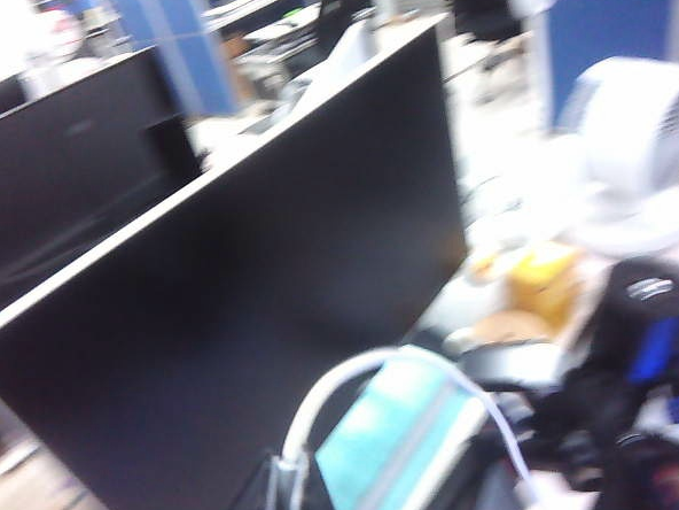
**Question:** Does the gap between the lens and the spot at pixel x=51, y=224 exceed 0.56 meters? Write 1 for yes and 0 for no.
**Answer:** 1

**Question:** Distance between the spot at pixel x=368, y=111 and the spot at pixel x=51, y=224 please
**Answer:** Roughly 0.472 meters.

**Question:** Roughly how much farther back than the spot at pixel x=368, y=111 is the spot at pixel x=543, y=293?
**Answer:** That's about 0.245 meters.

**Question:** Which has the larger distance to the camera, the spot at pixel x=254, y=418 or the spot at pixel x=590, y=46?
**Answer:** The spot at pixel x=590, y=46, it's more distant.

